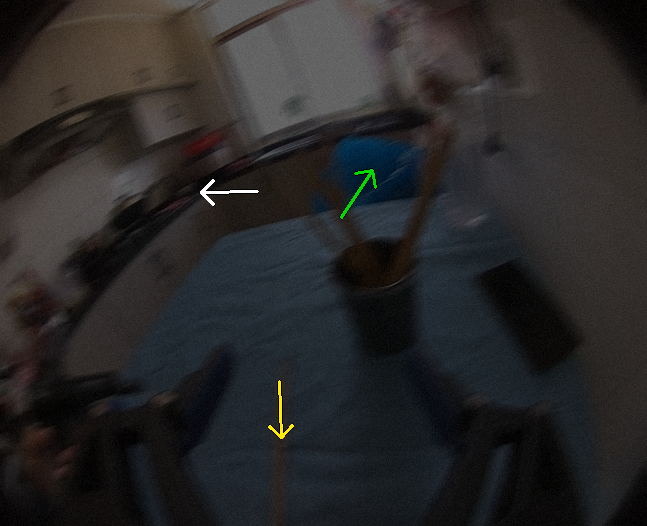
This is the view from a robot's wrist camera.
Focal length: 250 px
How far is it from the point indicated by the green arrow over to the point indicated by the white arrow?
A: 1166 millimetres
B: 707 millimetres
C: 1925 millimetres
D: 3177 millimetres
A
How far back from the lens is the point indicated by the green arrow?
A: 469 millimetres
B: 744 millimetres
B
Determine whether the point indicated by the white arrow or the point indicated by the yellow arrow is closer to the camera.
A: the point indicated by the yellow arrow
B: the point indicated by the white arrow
A
